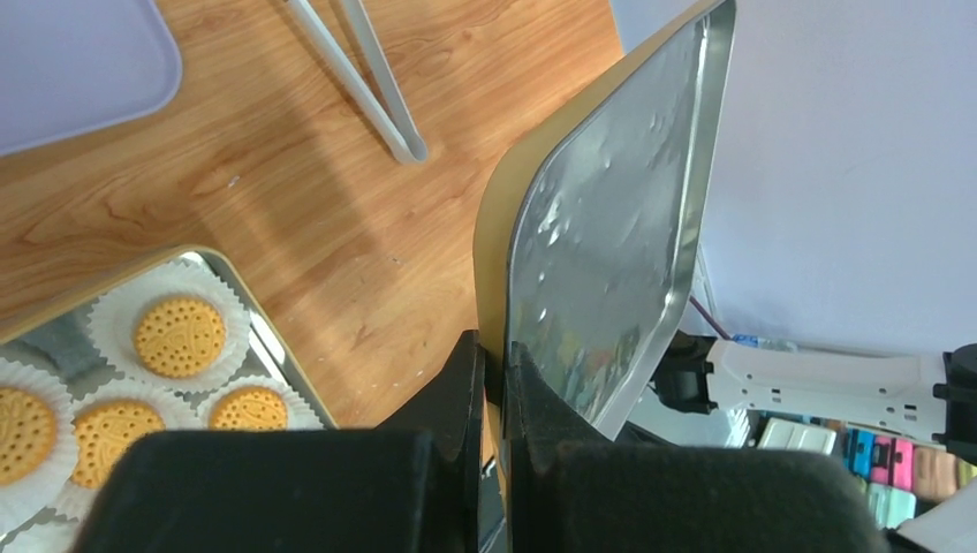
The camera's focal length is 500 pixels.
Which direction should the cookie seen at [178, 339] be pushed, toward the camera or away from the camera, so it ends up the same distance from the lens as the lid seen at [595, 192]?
toward the camera
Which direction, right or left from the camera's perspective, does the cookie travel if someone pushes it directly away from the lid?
left
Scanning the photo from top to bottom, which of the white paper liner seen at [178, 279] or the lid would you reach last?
the white paper liner
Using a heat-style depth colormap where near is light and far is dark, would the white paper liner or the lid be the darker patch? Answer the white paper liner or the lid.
the white paper liner
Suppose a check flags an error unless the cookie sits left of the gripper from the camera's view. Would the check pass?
yes
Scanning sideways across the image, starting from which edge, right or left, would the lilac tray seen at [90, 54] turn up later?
right
